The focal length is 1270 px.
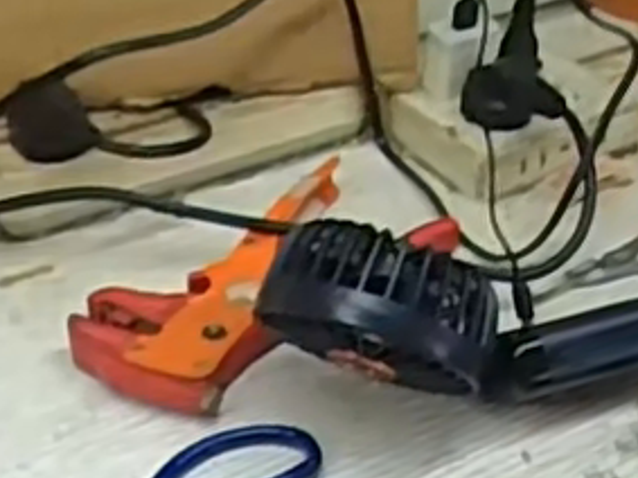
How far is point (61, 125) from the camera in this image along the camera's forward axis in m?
0.57

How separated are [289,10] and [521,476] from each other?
25.3 centimetres

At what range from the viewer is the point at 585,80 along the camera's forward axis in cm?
68.2

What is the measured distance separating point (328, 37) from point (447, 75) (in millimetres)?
62

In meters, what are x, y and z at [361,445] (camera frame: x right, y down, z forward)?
(0.016, 0.077, 0.475)

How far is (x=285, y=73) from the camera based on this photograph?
618mm

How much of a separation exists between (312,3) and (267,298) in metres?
0.19

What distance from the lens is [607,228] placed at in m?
0.58

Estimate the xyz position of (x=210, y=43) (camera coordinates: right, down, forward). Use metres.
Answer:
(-0.048, -0.089, 0.602)

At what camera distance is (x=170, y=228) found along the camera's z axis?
58.3cm

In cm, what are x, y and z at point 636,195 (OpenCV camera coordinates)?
(15.4, -2.2, 60.2)

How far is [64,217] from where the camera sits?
0.59 metres

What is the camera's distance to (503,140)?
0.62m

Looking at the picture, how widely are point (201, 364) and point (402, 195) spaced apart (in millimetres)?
164

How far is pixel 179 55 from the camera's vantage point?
602 mm

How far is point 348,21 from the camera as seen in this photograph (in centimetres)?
61.0
